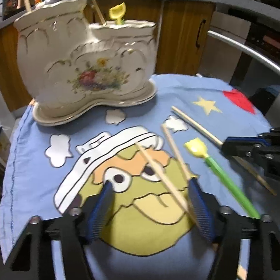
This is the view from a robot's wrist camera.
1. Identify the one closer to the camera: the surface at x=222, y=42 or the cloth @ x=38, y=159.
the cloth @ x=38, y=159
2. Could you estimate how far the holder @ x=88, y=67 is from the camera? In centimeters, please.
around 13.6 cm
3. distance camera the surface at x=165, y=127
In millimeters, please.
around 189 mm
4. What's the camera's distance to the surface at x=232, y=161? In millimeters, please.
around 158 mm
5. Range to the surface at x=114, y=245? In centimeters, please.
around 9.9 cm
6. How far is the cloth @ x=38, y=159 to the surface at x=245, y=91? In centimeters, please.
around 59.7 cm
